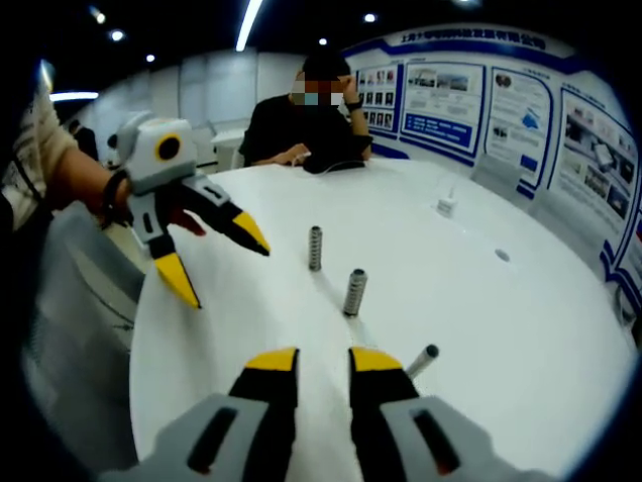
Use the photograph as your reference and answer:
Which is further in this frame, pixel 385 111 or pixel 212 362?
pixel 385 111

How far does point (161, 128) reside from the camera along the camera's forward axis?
126 mm

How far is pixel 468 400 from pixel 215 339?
0.25 metres

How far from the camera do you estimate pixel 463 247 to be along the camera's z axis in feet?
1.06

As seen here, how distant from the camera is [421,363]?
115 millimetres

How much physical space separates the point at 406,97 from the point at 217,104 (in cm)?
353.6

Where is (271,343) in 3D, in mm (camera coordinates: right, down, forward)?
(-46, 93, 176)

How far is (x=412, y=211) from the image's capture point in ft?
1.40

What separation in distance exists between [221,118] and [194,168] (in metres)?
4.55

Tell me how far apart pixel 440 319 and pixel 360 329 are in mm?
94

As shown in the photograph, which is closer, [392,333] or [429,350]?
[429,350]

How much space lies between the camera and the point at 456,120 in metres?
1.66

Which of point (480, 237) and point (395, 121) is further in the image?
point (395, 121)

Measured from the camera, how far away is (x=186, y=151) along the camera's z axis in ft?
0.54

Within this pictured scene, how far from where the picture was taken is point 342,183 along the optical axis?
0.55 metres

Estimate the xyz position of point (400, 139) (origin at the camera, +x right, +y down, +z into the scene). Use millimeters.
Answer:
(1074, -1393, 2538)

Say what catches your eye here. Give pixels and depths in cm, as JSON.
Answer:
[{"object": "person", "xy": [321, 120], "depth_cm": 71.6}, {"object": "bare metal pin", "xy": [422, 359], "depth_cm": 11.4}]

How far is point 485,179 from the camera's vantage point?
4.610 feet
